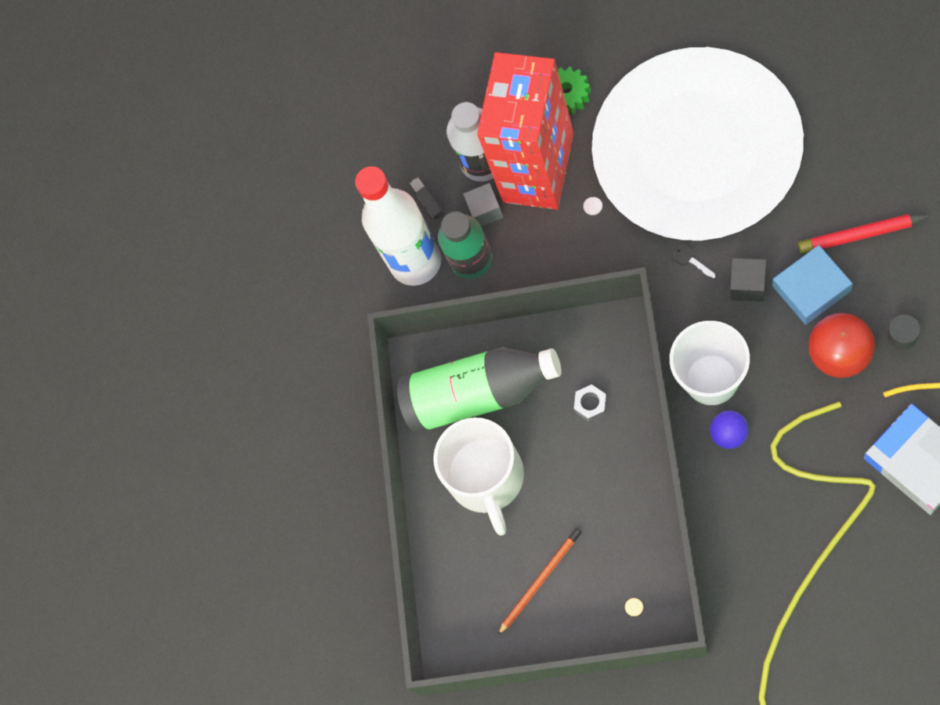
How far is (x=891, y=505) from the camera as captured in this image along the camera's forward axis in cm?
175.6

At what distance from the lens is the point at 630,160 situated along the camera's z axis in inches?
75.13

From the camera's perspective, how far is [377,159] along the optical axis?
196.8 cm

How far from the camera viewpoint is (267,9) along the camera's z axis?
2.050 metres

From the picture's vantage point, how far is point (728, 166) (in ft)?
6.202

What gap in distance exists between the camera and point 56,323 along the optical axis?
1.973m

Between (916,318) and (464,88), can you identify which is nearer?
(916,318)

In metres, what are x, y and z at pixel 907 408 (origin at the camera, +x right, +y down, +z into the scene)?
(0.449, 0.058, 1.755)

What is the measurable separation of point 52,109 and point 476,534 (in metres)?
0.746

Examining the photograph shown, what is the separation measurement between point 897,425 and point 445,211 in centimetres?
55.3

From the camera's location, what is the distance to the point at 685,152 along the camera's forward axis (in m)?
1.904

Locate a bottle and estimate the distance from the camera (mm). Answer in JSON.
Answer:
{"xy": [397, 229], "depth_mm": 1772}

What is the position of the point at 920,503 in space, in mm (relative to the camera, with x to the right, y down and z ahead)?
(458, 153, 1737)

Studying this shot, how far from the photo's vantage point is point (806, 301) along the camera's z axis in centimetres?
180.7

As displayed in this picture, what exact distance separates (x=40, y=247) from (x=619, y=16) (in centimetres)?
72.7

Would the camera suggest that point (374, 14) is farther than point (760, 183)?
Yes

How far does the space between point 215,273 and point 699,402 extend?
573mm
